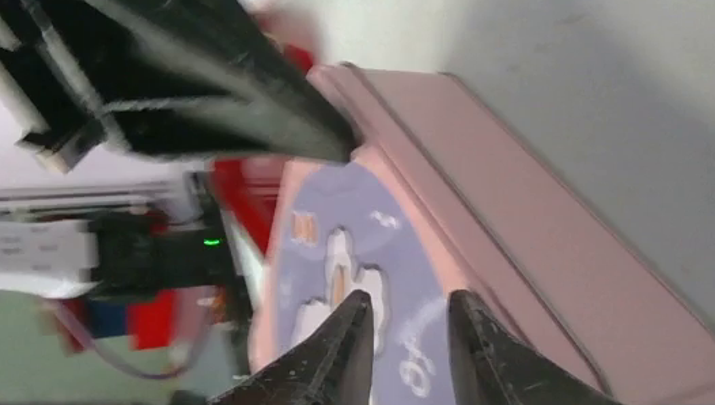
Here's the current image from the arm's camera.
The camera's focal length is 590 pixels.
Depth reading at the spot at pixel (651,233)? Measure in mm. It's roughly 159 millimeters from the lens.
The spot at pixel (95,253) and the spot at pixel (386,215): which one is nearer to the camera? The nearer one is the spot at pixel (386,215).
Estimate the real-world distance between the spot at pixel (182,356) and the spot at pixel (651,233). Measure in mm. 910 millimeters
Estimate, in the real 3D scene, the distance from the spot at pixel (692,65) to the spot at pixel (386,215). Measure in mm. Roughly 93 millimeters.
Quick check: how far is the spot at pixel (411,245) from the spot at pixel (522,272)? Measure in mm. Just about 34 millimeters.
